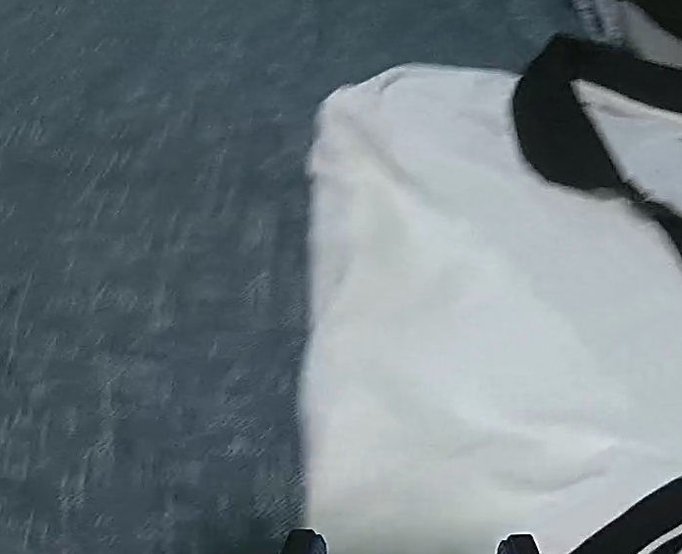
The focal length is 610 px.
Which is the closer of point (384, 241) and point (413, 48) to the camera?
point (384, 241)

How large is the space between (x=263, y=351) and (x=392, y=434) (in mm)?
53

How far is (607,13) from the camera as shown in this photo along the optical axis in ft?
1.33

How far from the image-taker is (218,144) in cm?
26.5

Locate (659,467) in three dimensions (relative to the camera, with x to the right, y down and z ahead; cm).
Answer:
(12.2, 7.0, 20.3)

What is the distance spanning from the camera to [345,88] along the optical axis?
11.80 inches

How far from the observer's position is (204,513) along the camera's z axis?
0.18 metres

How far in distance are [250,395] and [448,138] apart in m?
0.16

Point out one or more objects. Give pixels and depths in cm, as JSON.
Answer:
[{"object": "white polo shirt", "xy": [487, 346], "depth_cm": 22.2}]

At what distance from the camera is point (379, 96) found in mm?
285

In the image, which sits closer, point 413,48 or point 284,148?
point 284,148

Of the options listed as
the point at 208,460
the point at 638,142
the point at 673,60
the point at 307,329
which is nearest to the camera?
the point at 208,460

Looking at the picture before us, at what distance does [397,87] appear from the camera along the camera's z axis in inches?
11.48

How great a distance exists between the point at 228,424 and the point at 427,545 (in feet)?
0.25

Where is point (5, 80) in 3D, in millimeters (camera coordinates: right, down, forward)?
(-176, -110, 276)

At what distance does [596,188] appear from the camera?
28.3 cm

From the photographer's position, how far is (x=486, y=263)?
245mm

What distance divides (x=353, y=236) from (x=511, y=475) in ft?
0.36
